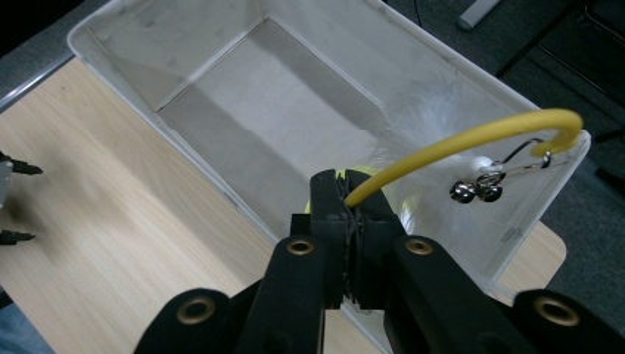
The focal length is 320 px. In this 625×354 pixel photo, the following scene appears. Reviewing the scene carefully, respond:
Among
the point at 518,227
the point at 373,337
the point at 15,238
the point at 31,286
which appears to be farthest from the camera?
the point at 31,286

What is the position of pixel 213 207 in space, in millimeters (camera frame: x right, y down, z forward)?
(-150, 46, 485)

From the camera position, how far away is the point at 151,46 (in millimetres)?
429

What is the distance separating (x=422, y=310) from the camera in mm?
58

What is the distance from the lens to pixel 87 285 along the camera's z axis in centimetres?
45.7

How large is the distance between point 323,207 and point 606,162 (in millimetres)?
1620

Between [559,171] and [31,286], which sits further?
[31,286]

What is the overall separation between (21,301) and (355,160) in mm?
522

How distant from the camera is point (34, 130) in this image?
514 millimetres

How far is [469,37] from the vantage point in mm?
1387

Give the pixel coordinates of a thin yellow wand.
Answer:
(459, 140)

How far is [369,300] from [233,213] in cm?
42.2

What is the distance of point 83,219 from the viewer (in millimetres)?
479

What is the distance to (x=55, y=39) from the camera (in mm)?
1263

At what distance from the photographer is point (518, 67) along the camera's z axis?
133.8 centimetres

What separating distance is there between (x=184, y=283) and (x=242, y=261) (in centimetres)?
8.7

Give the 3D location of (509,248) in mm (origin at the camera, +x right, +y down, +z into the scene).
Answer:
(177, 65, 286)

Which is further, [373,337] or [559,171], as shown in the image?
[559,171]
